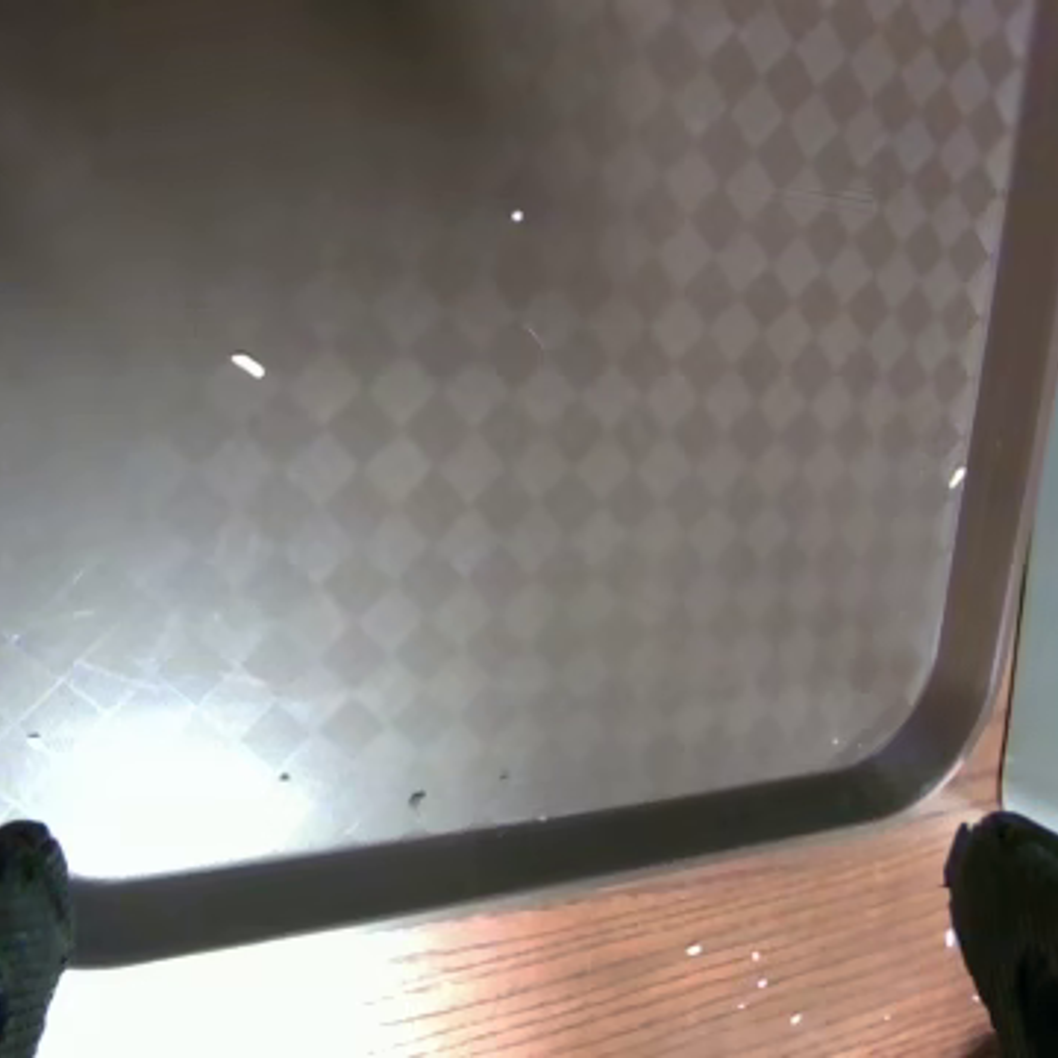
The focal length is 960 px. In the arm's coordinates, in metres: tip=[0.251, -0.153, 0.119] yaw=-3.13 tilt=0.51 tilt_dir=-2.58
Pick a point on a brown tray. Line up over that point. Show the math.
Brown tray: at (492, 603)
Spot straight below the gripper: (250, 578)
Offset right in the picture ≈ 0.057 m
Offset up in the picture ≈ -0.012 m
Picture right, in the arm's axes = (cos(yaw), sin(yaw)) = (cos(-3.13), sin(-3.13)) = (-1.000, -0.012)
Picture up, in the arm's axes = (-sin(yaw), cos(yaw)) = (0.012, -1.000)
Move = offset right * picture right + offset up * picture up = 0.057 * (-1.000, -0.012) + (-0.012) * (0.012, -1.000) = (-0.057, 0.011) m
Goal = tip + move = (0.251, -0.153) + (-0.057, 0.011) = (0.194, -0.142) m
Distance to move = sqrt((-0.057)^2 + 0.011^2) = 0.058 m
Lined up to begin with (within 0.02 m)? 0.058 >= 0.02, so no
